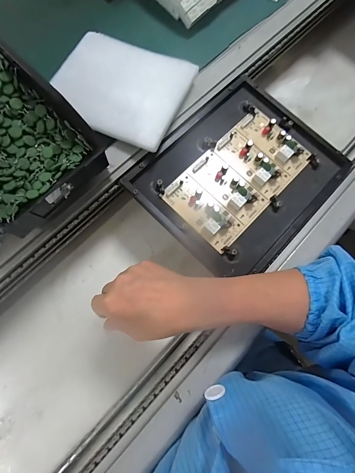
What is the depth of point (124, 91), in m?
0.381
